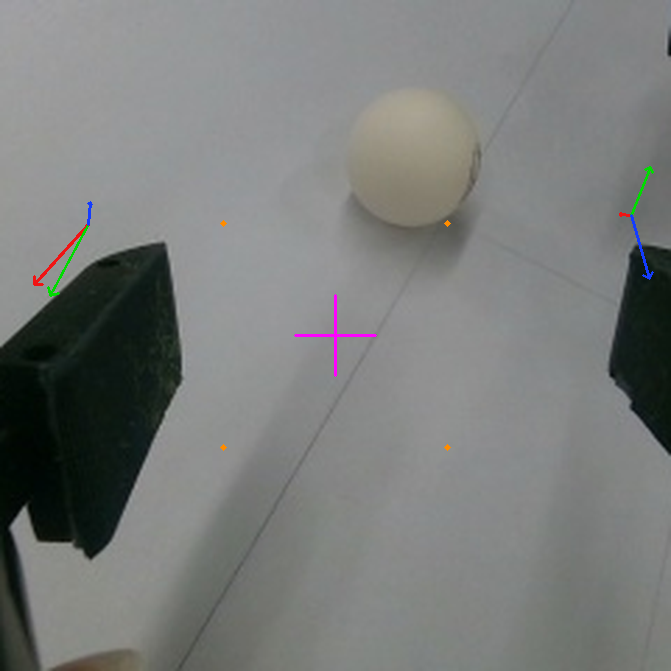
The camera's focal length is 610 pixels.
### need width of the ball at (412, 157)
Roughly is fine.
38mm

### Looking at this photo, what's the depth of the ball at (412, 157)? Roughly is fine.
166mm

